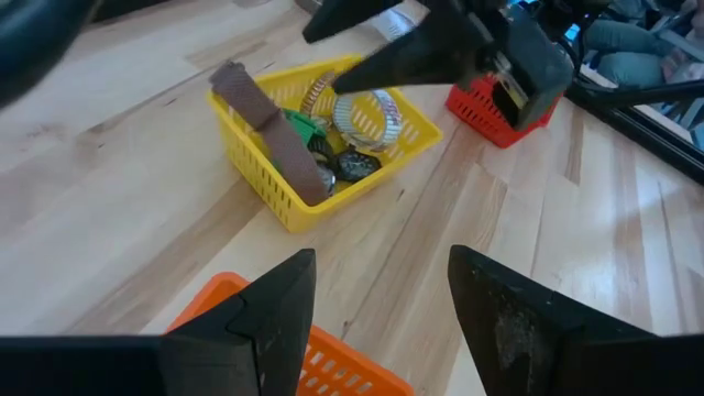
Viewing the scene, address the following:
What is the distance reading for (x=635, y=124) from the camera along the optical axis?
56.2cm

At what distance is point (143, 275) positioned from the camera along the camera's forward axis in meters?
0.210

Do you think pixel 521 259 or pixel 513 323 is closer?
pixel 513 323

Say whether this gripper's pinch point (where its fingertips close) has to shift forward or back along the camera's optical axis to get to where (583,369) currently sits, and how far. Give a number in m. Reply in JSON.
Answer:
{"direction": "back", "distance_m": 0.056}

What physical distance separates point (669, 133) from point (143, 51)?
2.494 ft

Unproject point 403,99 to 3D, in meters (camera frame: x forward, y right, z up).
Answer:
(0.305, 0.042, 0.088)

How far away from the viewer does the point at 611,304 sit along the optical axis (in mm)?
336

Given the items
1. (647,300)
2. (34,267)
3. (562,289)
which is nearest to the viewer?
(34,267)

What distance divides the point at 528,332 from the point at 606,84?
776mm

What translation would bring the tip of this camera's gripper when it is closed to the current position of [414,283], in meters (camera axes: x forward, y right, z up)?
(0.164, 0.036, -0.043)

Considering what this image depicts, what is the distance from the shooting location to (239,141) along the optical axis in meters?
0.228

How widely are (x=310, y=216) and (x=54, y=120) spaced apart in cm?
19.5

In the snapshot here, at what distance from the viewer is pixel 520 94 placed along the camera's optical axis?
17.5cm

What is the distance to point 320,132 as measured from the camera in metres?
0.274

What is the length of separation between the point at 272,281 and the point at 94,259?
0.184 metres

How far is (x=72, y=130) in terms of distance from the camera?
0.246 metres

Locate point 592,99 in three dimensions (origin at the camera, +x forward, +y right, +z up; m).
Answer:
(0.564, 0.380, 0.163)

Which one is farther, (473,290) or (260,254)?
(260,254)

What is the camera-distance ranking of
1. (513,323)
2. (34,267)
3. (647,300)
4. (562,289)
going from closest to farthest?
(513,323), (34,267), (562,289), (647,300)

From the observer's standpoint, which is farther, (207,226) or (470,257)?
(207,226)

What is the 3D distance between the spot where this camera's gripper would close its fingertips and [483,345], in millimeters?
36

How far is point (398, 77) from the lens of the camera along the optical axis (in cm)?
20.2

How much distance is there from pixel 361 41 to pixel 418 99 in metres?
0.110

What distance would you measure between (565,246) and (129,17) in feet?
1.574

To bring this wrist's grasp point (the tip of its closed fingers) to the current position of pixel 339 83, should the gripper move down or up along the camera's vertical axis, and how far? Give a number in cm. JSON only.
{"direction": "up", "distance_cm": 8.6}

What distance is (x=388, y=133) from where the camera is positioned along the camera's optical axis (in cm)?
30.5

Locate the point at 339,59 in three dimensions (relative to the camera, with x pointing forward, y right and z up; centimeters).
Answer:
(30.6, -1.3, 12.2)
